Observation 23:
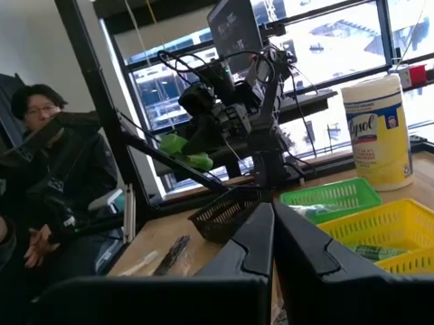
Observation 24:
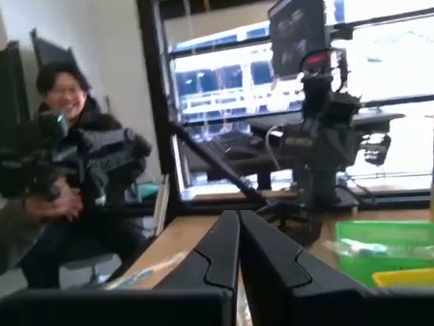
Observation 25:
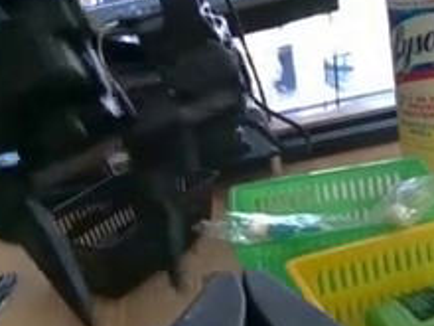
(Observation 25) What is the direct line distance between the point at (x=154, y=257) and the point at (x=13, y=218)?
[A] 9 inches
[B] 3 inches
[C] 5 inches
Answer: A
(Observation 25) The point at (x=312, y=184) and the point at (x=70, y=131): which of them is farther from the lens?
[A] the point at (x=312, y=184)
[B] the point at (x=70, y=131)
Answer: A
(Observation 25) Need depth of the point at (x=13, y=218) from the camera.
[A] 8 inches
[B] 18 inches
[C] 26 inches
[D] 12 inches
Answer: D
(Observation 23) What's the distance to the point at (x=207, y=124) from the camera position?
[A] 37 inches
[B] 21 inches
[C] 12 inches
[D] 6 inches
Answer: B
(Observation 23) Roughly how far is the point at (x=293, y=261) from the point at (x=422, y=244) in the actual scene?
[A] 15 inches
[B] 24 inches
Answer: A
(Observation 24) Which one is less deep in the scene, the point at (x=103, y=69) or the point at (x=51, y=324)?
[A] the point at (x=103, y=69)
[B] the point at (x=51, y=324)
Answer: B
